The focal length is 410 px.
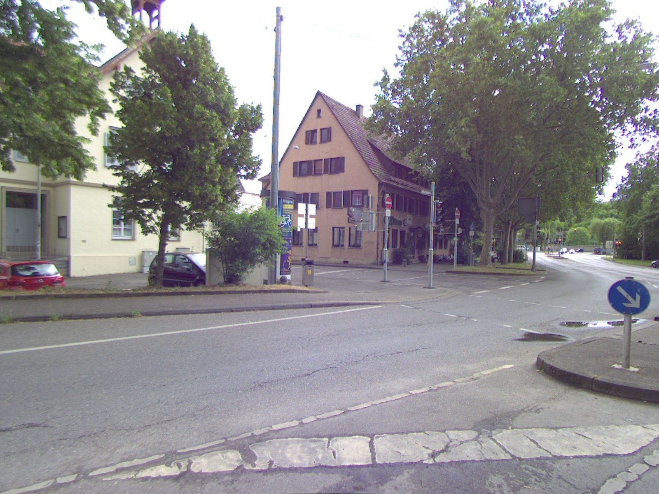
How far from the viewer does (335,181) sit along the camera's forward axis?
34.5 metres

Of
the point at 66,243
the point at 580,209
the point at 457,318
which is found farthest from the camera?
the point at 580,209

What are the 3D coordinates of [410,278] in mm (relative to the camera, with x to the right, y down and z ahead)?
(3961, 1501, 19781)

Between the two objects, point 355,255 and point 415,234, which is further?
point 415,234

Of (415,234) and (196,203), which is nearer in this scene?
(196,203)

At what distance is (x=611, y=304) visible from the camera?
492 cm

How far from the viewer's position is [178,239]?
2484cm

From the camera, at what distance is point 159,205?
38.6 ft

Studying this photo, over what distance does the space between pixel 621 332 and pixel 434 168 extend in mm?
24163

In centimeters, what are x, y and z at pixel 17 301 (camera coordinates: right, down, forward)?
(-641, 107, 841)

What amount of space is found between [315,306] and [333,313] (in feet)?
2.49

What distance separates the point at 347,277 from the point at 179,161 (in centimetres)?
1066

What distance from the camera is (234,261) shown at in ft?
39.0

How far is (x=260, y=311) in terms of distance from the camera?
8.83 meters

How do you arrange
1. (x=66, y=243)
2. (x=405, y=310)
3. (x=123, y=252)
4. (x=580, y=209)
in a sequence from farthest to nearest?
1. (x=580, y=209)
2. (x=123, y=252)
3. (x=66, y=243)
4. (x=405, y=310)

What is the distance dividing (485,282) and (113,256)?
19.1 meters

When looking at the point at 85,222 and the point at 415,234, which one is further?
the point at 415,234

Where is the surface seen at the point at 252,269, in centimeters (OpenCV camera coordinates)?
(-270, 74, 1429)

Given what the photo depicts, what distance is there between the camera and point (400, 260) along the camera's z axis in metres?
31.3

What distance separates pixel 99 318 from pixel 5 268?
7137 millimetres

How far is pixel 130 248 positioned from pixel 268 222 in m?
13.3

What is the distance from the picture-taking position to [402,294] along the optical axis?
12491 mm

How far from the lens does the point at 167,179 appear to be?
10.3 m
